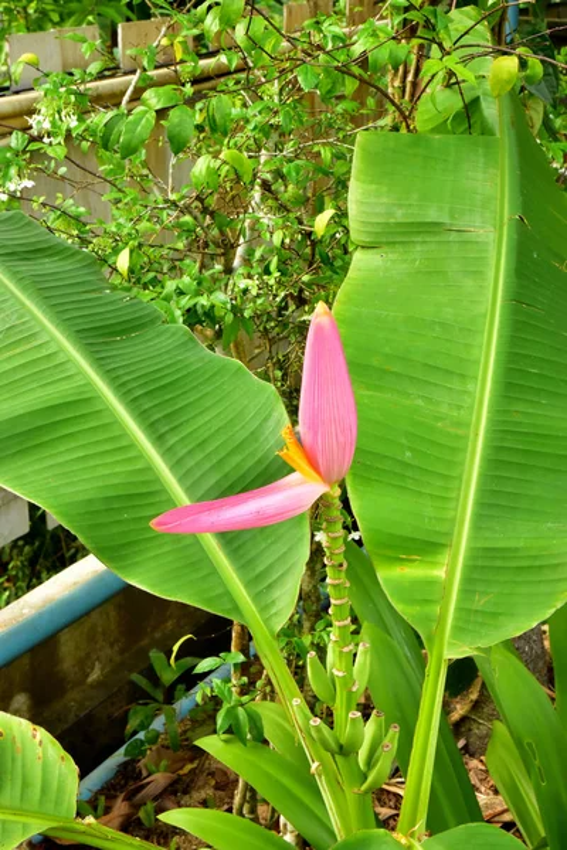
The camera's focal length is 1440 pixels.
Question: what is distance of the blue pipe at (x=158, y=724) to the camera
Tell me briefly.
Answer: The blue pipe at (x=158, y=724) has a depth from the camera of 217.8 centimeters.

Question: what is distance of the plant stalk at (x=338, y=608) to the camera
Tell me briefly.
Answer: The plant stalk at (x=338, y=608) has a depth from the camera of 127.0 centimeters.

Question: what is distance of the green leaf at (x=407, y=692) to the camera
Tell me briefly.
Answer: The green leaf at (x=407, y=692) has a depth from the camera of 162.0 centimeters.

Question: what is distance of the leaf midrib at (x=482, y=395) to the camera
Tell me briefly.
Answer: The leaf midrib at (x=482, y=395) has a depth from the camera of 152.0 centimeters.

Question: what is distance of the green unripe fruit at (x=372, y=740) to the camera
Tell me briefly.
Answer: The green unripe fruit at (x=372, y=740) has a depth from the camera of 136.0 centimeters.

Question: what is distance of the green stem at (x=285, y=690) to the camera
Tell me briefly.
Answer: The green stem at (x=285, y=690) has a depth from the camera of 143.8 centimeters.

